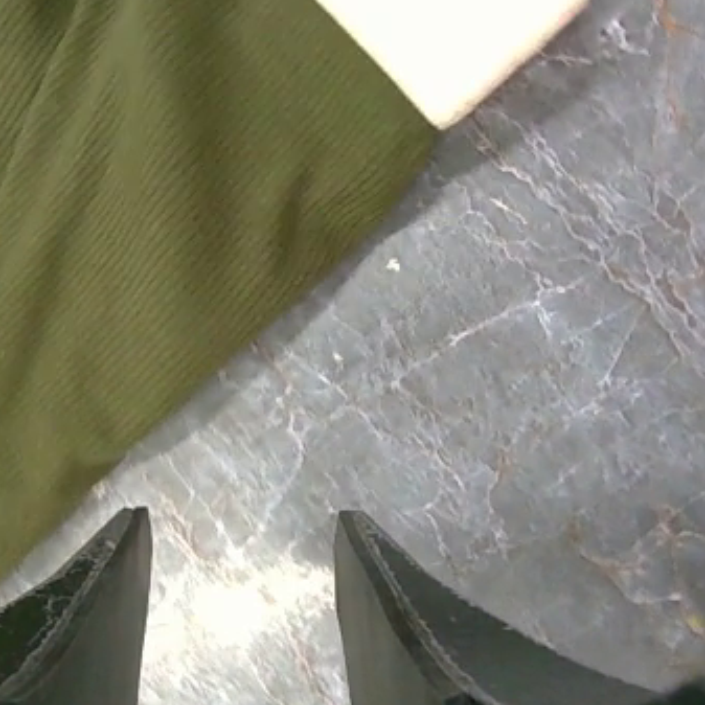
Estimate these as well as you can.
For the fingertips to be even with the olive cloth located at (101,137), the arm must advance 8.6 centimeters.
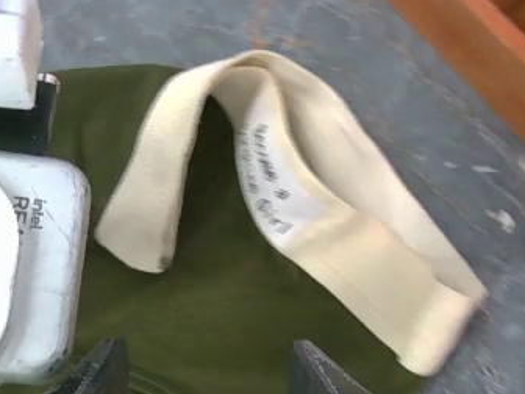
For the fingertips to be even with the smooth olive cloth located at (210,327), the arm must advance 7.7 centimeters.
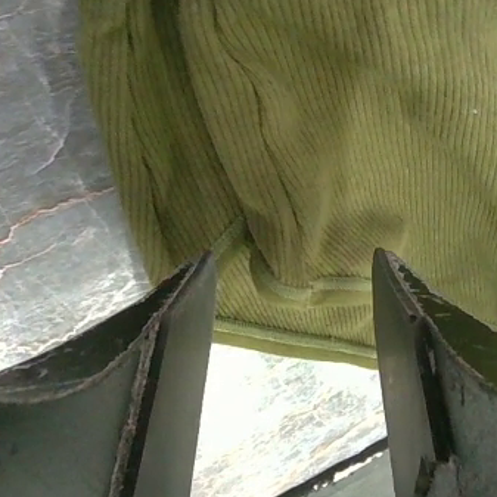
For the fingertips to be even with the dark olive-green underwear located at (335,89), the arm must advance 3.2 centimeters.
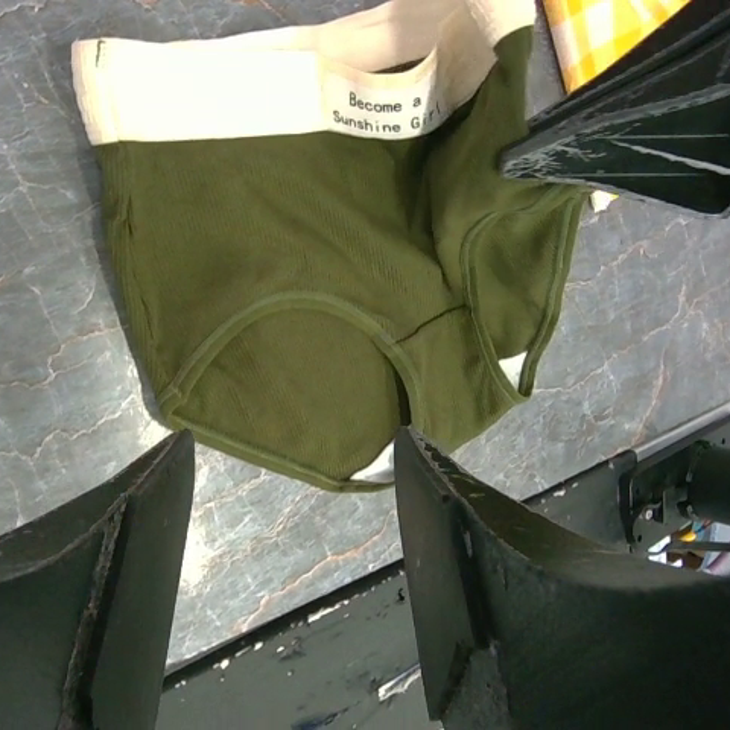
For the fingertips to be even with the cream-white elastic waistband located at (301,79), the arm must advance 19.8 centimeters.
